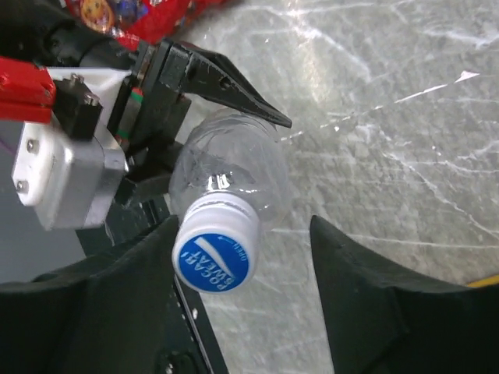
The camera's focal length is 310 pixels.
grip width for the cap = 2.8cm.
